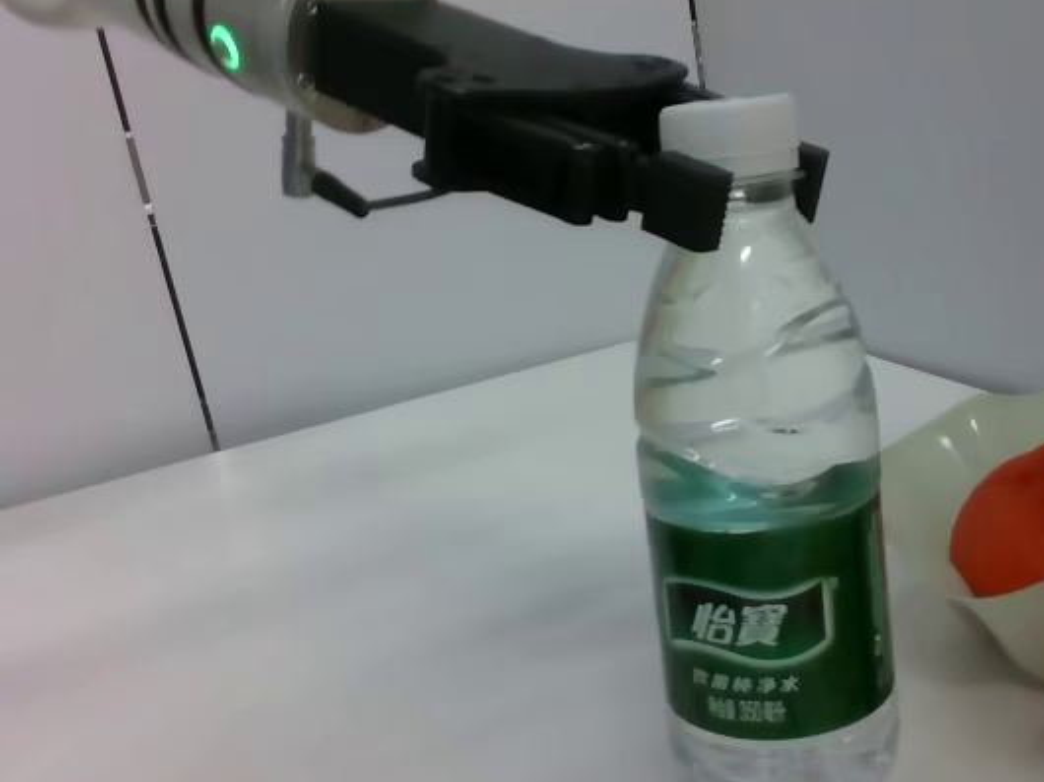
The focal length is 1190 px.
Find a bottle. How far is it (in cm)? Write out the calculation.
Position in the image: (755, 392)
Endpoints: (641, 473), (877, 457)
Span in the image = √((877 - 641)² + (473 - 457)²) = 237 px
True span ≈ 6.0 cm
Depth = focal length · true span / span in the image = 1190 · 6.0 / 237 = 30.1 cm
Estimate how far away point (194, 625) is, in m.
0.560
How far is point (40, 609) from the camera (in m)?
0.604
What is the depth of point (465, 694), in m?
0.465
